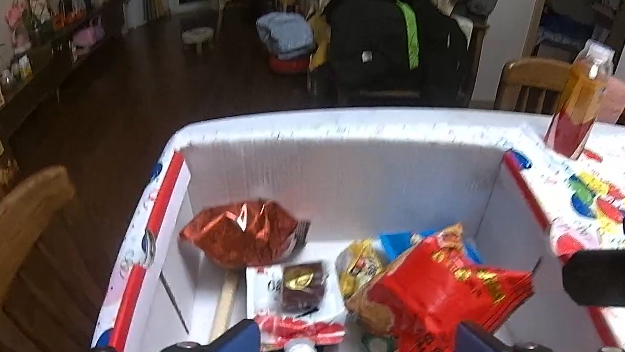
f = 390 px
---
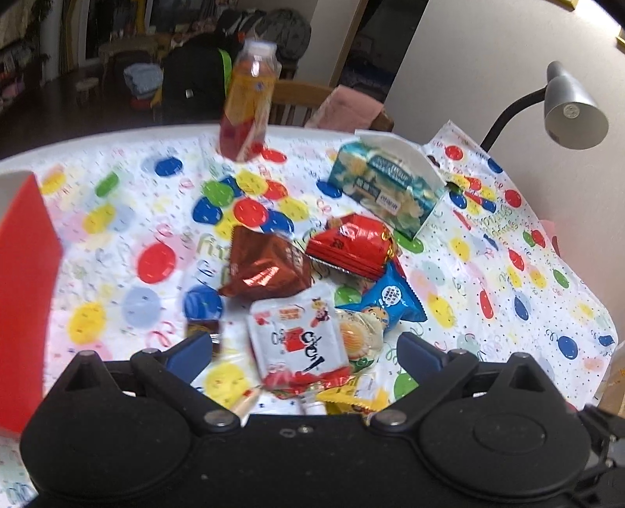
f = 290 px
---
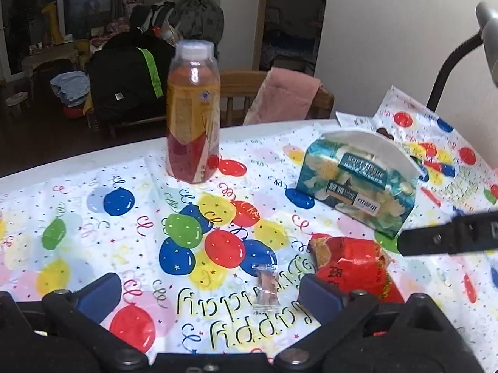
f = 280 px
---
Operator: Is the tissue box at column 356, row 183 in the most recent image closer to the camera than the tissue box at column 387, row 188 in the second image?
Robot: yep
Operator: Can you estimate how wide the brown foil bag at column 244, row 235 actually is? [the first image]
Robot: 5.1 cm
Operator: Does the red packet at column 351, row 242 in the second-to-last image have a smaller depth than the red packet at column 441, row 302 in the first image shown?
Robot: nope
